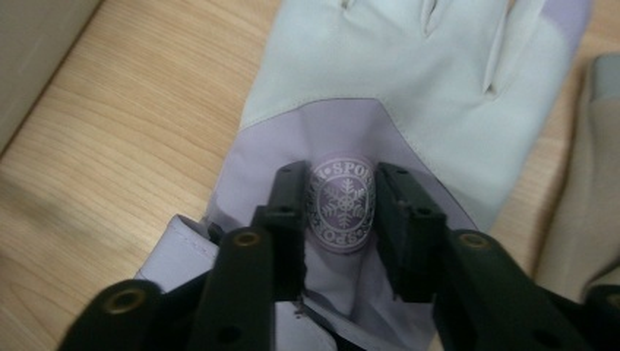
Out of the round snowflake badge at 339,201 and point 106,285, closest to the camera is the round snowflake badge at 339,201.
The actual distance between point 106,285 and the lilac ski gloves at 408,81 is close to 196mm.
Judging by eye, the lilac ski gloves at 408,81 are 122mm from the camera.
Of the two, point 430,247 and point 19,94, the farther is point 19,94.
Measured in 3D, the distance from the round snowflake badge at 339,201 to point 430,247 is 35mm.
